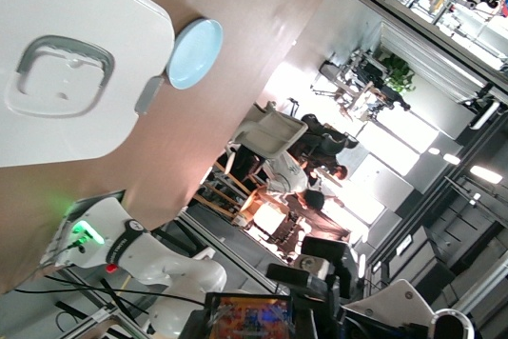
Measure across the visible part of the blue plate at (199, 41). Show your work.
Actual size ~ 17.4 cm
Edges: (183, 89), (206, 19)
Apparent size = sqrt((206 - 183)**2 + (89 - 19)**2) = 74 px
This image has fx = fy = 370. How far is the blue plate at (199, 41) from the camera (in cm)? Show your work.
Distance = focal length * actual size / apparent size = 370 * 17.4 / 74 = 87.0 cm
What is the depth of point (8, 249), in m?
0.772
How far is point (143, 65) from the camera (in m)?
0.494
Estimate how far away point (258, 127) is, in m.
2.156
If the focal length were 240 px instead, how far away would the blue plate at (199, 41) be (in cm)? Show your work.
Distance = focal length * actual size / apparent size = 240 * 17.4 / 74 = 56.4 cm
